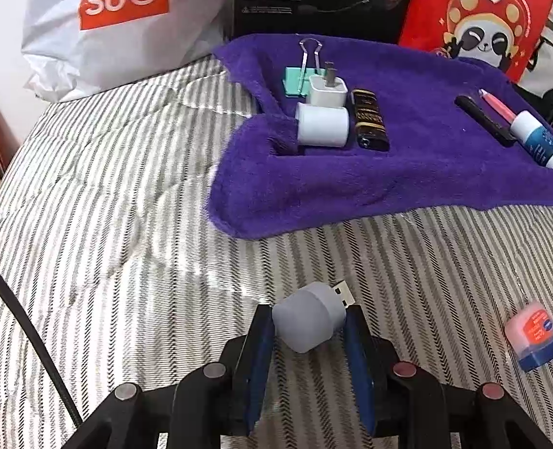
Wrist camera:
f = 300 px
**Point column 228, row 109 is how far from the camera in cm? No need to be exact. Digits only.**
23

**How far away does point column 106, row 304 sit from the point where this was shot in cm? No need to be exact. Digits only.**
13

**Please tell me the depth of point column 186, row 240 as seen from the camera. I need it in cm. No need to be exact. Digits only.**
16

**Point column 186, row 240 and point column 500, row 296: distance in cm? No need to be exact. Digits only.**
19

